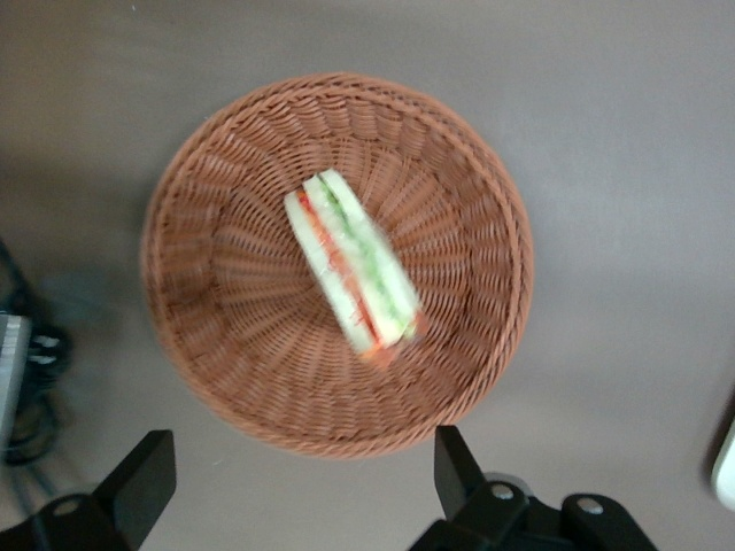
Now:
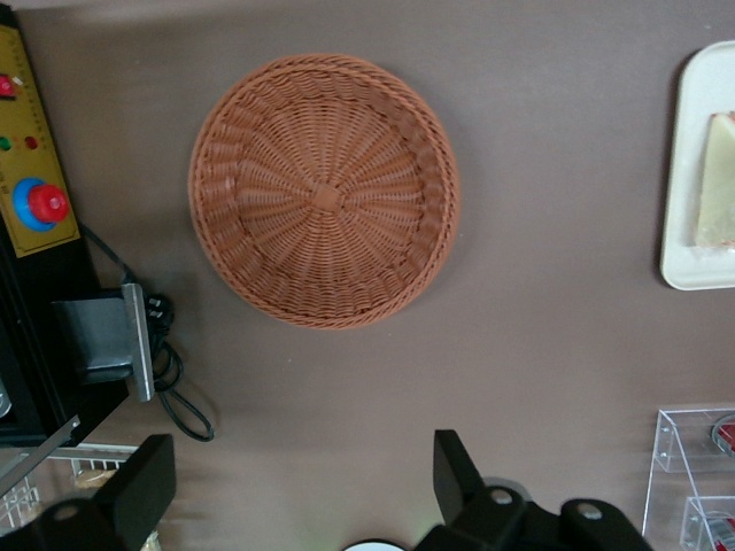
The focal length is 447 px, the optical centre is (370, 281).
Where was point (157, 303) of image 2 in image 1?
[50, 343]
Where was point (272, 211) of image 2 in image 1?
[259, 267]
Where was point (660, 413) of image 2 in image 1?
out of view
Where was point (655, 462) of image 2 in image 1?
out of view
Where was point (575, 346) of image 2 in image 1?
hidden
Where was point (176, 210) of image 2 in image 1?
[122, 223]
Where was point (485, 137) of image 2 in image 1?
[561, 257]
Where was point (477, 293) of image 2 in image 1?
[489, 443]
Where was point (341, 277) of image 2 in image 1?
[324, 378]
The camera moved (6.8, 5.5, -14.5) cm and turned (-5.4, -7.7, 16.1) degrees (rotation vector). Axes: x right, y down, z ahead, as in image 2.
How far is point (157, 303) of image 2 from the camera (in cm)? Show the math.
Same point in image 1: (50, 343)
Lens distortion: small
Without the rotation = (50, 343) rotated by (5.4, 7.7, -16.1) degrees = (157, 368)
Parallax in y = 368 - 303 = 65 px
Pixels from centre = 368 - 281 = 87 px
Depth = (focal length · move down - pixels from centre · move ahead) / parallax = (447 · 5.5 - 87 · (-14.5)) / 65 = (2458.5 - (-1261.5)) / 65 = 3720 / 65 = 57.2 cm
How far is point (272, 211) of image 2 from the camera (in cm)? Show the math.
Same point in image 1: (259, 267)
Lens distortion: small
Without the rotation = (259, 267) rotated by (5.4, 7.7, -16.1) degrees = (315, 248)
Parallax in x = 315 - 272 = 43 px
Pixels from centre = 315 - 370 = -55 px
Depth = (focal length · move right - pixels from centre · move ahead) / parallax = (447 · 6.8 - (-55) · (-14.5)) / 43 = (3039.6 - 797.5) / 43 = 2242.1 / 43 = 52.1 cm
